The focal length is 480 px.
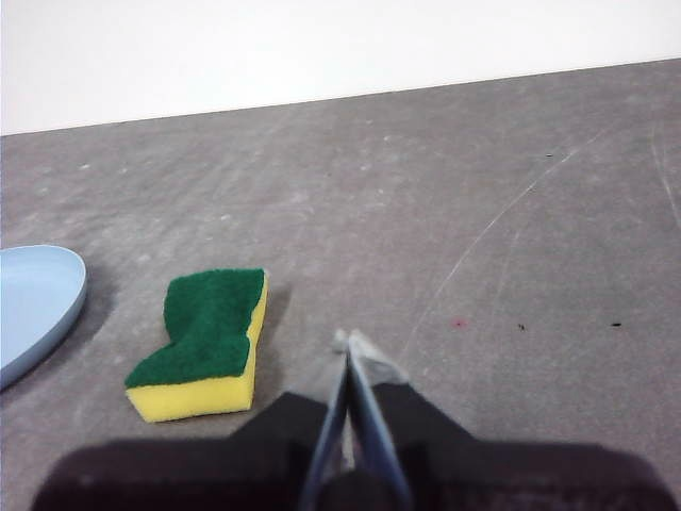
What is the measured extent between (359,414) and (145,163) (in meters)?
0.62

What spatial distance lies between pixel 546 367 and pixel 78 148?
2.447 feet

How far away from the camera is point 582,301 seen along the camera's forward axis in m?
0.30

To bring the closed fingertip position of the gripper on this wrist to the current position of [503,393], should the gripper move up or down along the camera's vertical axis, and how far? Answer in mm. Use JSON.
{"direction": "down", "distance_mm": 48}

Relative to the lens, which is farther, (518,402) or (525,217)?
(525,217)

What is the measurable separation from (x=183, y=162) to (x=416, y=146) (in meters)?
0.30

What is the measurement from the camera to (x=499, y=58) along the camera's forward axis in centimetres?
69.7

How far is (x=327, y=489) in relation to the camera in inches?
3.32

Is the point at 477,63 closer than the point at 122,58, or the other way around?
the point at 477,63

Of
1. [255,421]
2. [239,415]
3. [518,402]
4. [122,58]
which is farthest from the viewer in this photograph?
[122,58]

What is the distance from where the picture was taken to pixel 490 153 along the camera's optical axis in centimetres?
50.1

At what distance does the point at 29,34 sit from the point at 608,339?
925mm

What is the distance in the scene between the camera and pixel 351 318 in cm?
32.2

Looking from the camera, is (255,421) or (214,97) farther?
(214,97)

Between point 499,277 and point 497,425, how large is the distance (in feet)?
0.40

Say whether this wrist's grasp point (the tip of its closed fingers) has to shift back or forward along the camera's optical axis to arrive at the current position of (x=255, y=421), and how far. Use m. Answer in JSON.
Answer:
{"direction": "back", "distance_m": 0.048}

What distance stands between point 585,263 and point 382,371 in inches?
10.80

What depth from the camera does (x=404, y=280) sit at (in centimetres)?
34.7

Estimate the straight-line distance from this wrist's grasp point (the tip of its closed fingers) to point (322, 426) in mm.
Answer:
49

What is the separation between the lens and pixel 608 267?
1.066 ft

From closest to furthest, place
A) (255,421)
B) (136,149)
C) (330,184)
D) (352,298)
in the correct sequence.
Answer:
1. (255,421)
2. (352,298)
3. (330,184)
4. (136,149)

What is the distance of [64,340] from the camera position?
0.35 meters

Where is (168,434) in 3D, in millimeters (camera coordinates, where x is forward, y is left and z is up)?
(267, 100, -100)

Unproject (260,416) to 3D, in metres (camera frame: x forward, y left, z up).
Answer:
(0.087, 0.016, -0.029)

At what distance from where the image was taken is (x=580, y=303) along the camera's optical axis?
11.85 inches

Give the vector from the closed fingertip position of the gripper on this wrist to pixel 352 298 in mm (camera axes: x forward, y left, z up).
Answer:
(206, -3, -6)

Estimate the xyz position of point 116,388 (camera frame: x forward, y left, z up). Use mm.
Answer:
(303, 146, -84)
